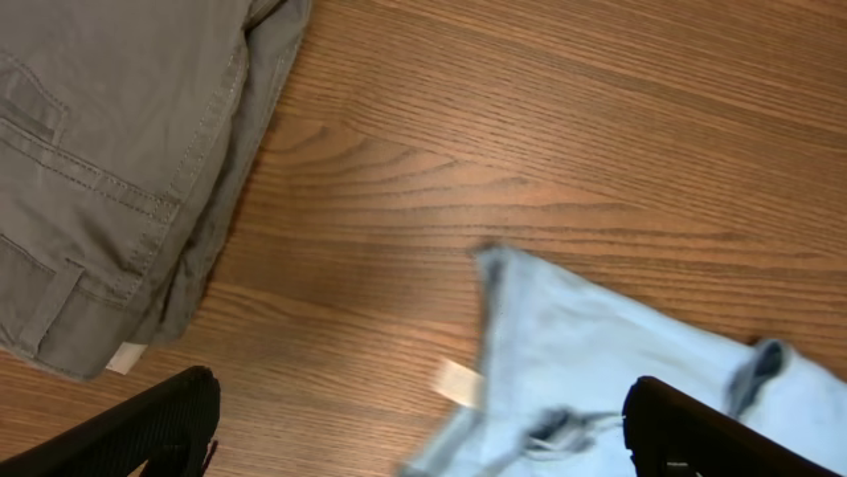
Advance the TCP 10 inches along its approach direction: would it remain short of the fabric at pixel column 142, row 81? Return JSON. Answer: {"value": false}
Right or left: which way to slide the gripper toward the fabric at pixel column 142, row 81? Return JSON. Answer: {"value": "left"}
